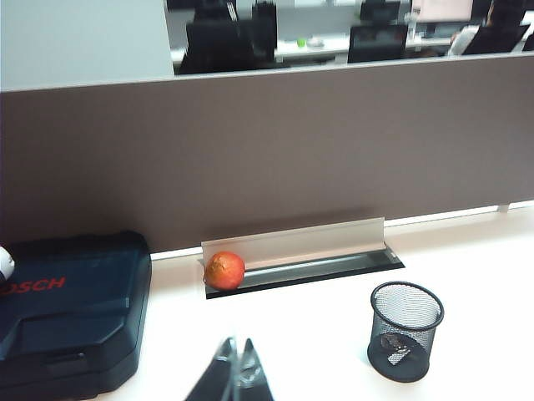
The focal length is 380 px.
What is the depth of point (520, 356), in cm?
53.0
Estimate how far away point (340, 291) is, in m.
0.660
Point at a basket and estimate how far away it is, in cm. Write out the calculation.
Pixel: (405, 330)
Edges: (386, 378), (413, 284)
Size in pixels = √((413 - 386)² + (378 - 284)²) = 98 px
Actual size ≈ 13.0 cm
Depth = focal length × actual size / size in pixels = 380 × 13.0 / 98 = 50.4 cm
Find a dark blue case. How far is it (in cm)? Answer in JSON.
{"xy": [71, 313], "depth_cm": 50.8}
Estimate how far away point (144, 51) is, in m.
2.127
